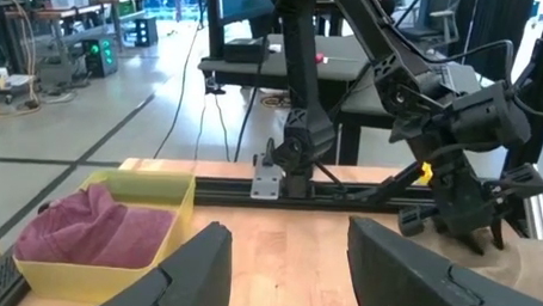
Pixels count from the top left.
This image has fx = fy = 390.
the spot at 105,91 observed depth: 174 in
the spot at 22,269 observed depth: 18 in
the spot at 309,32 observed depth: 24 in
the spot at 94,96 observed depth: 168 in
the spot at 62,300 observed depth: 19 in
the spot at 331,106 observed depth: 42 in
